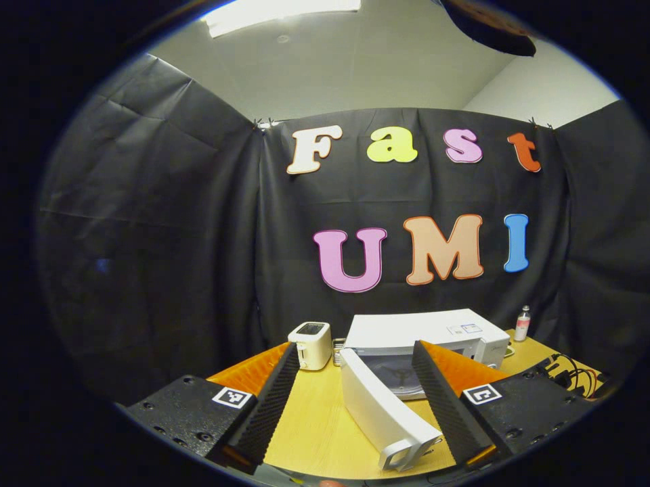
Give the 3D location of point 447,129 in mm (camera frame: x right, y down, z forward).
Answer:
(605, -682, 840)

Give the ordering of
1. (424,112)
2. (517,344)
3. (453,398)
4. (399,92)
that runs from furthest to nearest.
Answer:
(399,92) → (424,112) → (517,344) → (453,398)

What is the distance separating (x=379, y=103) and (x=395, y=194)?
229.1 cm

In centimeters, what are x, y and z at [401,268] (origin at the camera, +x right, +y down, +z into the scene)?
(30.7, 11.7, 83.3)

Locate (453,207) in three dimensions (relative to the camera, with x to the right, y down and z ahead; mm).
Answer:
(549, -182, 801)

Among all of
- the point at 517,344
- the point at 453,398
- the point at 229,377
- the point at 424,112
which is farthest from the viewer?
the point at 424,112

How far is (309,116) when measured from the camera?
3.527 feet

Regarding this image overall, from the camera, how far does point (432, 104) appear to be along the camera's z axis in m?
2.098

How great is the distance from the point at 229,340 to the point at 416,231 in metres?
0.928

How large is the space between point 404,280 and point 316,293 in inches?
14.95

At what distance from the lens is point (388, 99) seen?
6.915ft

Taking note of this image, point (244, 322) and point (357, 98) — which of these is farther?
point (357, 98)

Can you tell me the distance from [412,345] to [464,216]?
26.79 inches

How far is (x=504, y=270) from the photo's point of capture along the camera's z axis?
714 mm

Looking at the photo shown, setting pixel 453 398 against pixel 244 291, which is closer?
pixel 453 398

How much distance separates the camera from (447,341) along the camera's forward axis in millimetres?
383

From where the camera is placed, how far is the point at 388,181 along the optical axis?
89.3 centimetres

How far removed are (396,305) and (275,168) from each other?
95.3 cm

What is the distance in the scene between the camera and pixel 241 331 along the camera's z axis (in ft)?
2.725

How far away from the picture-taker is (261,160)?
1096 mm

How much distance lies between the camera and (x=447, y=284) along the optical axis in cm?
77.7

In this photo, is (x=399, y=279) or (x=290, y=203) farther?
(x=290, y=203)

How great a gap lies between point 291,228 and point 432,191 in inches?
26.13
